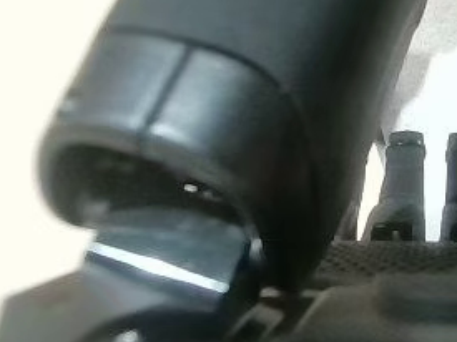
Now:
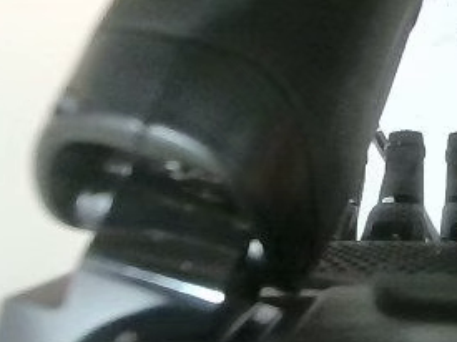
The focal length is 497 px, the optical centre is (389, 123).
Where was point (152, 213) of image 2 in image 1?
on the gripper
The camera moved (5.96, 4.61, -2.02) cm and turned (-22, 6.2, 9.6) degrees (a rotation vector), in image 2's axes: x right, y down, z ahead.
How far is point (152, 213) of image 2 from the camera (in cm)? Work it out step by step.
Same point in image 1: it moves with the camera, so can't triangulate
Depth by eye ≈ 5.6 cm
